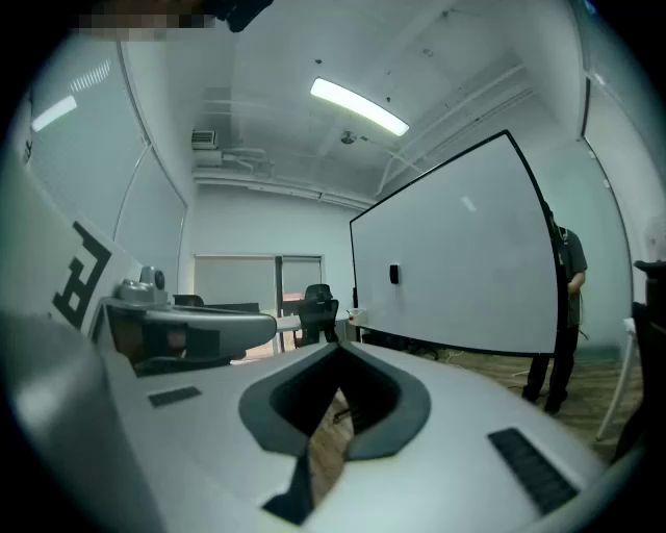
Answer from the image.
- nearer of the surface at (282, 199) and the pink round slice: Not in view.
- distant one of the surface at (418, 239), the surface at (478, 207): The surface at (418, 239).
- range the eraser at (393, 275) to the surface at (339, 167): 269 centimetres.
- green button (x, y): Not found.
